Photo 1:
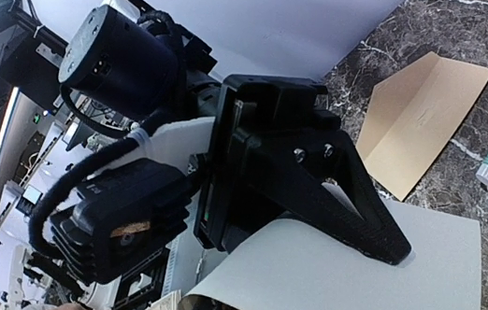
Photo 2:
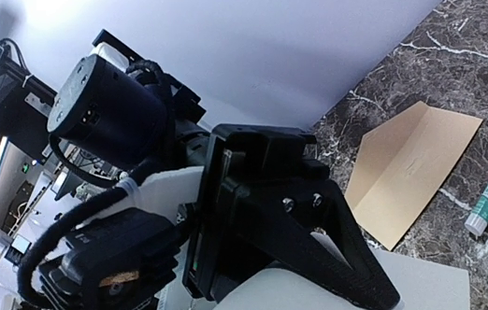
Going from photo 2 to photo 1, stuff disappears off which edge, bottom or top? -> Top.
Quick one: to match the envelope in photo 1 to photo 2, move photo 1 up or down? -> Down.
